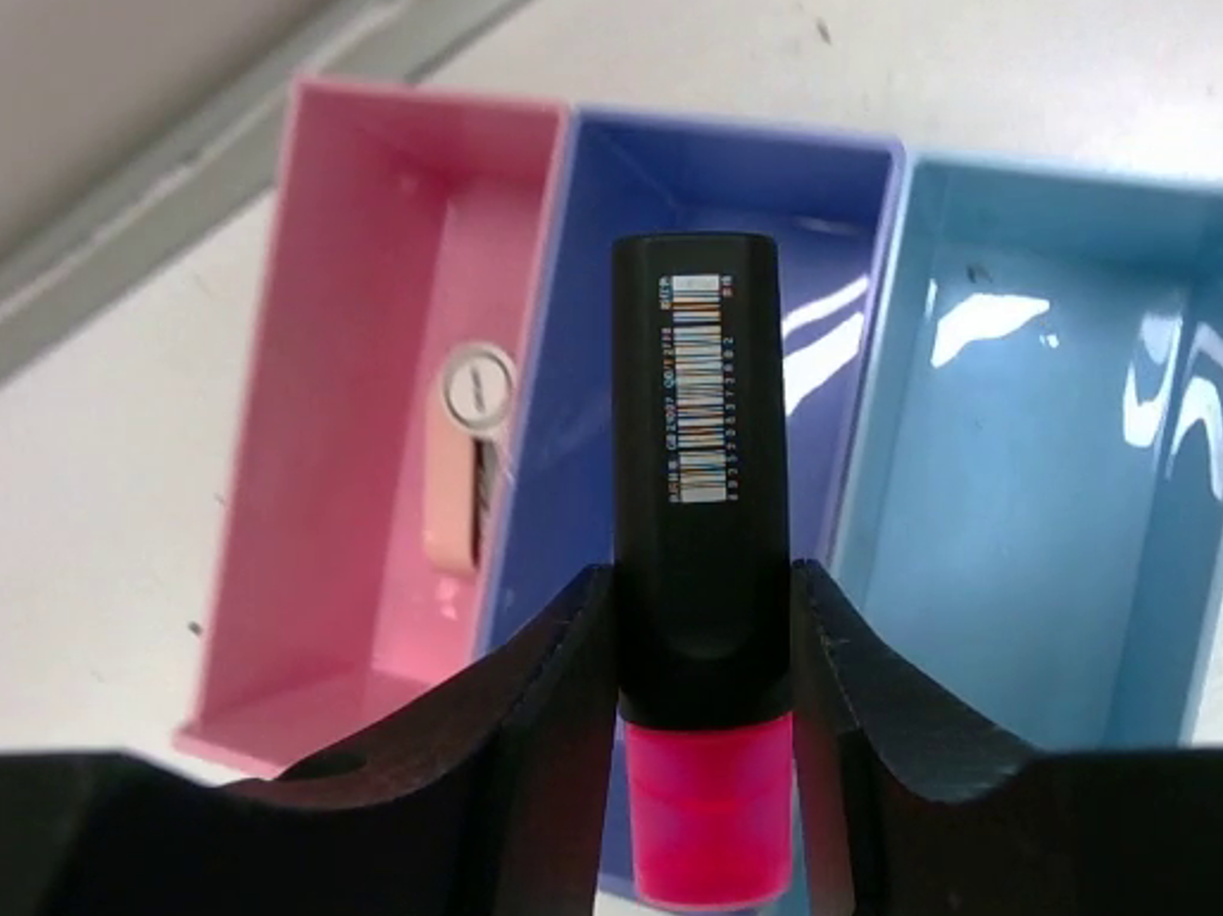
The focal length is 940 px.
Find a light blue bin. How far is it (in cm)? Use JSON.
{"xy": [1076, 329], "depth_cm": 24.5}
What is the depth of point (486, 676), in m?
0.10
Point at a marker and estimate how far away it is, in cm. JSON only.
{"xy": [700, 429], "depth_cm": 13.6}
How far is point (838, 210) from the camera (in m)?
0.24
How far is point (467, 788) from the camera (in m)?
0.07
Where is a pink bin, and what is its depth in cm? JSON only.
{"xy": [415, 193], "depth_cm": 27.1}
